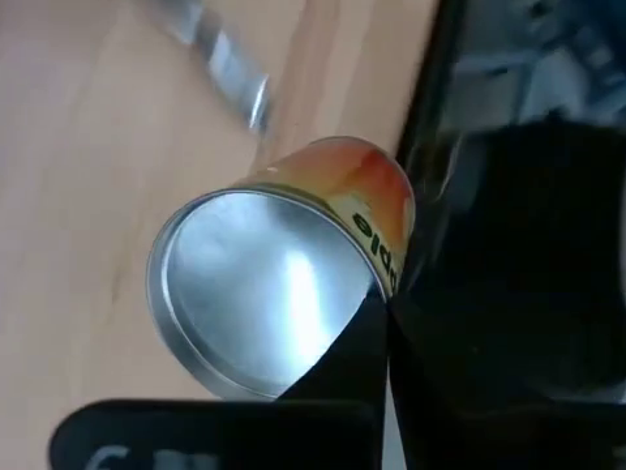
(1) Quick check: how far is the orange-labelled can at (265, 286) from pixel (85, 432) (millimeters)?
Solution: 85 mm
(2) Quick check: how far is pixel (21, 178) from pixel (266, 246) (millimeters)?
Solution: 170 mm
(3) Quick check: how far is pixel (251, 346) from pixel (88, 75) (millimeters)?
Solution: 189 mm
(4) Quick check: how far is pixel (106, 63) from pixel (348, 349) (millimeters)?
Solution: 230 mm
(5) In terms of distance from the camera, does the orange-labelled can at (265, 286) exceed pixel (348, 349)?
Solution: yes
